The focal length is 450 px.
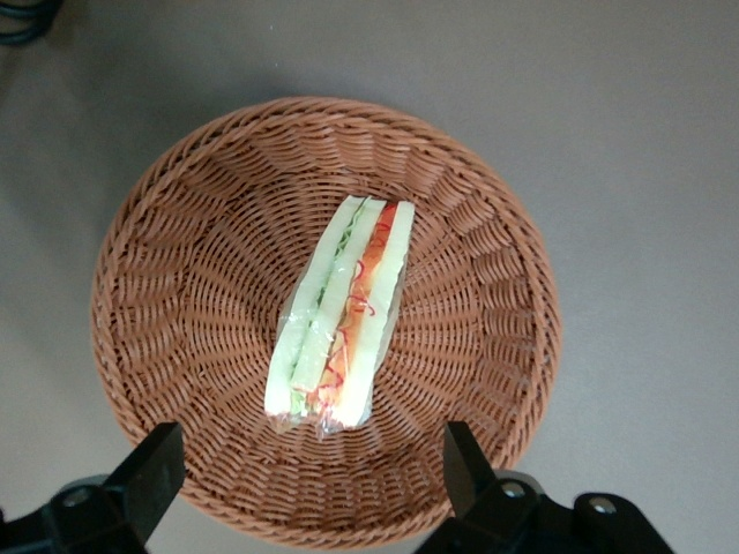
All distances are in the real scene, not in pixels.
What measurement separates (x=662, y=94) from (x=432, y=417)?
0.272 metres

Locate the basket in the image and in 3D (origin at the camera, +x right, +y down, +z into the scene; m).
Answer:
[161, 287], at (-0.144, 0.003, 0.304)

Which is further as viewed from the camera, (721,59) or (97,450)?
(97,450)

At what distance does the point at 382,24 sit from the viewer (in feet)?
0.967

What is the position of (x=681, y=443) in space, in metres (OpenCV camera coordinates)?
(0.237, 0.123, 0.341)

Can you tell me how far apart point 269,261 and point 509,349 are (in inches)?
6.87

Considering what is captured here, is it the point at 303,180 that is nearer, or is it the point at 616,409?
the point at 303,180

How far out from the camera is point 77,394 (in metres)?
0.346

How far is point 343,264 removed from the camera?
0.835 feet

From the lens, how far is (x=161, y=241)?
28.8cm

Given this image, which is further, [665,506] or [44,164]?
[665,506]

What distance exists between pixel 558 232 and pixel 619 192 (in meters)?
0.049

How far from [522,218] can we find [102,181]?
0.943 feet

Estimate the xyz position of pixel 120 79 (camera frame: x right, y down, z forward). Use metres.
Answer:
(-0.173, -0.140, 0.305)

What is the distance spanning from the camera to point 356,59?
0.981ft

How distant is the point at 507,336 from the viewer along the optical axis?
0.298 metres

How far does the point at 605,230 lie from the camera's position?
12.37 inches

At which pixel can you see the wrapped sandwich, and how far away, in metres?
(340, 312), 0.234 metres

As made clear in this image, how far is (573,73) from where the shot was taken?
0.296 m
